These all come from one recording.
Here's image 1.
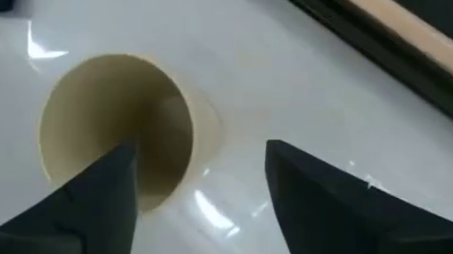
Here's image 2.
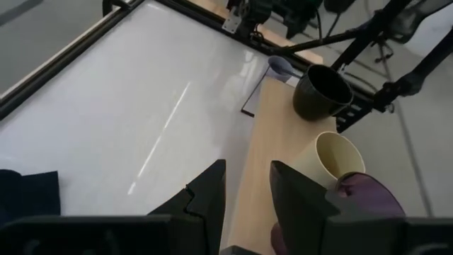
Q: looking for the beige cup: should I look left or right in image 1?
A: Left
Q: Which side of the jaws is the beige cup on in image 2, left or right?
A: Right
